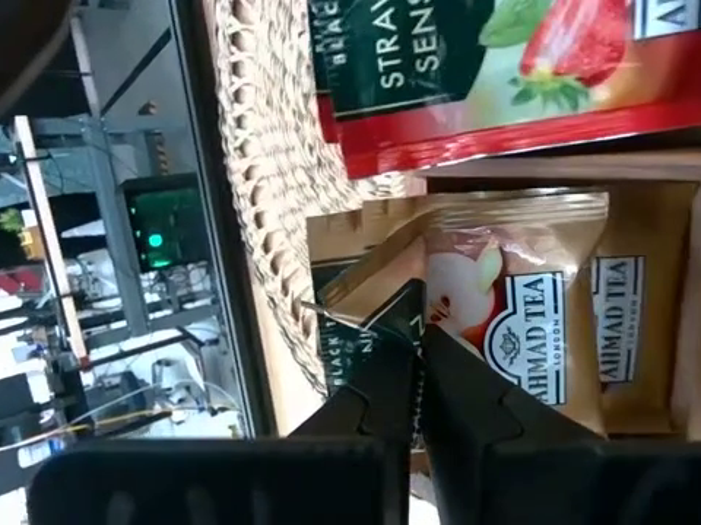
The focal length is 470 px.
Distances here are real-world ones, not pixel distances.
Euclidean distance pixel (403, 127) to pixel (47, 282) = 283cm
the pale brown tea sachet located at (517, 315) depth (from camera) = 10cm
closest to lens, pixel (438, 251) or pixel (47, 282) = Pixel (438, 251)
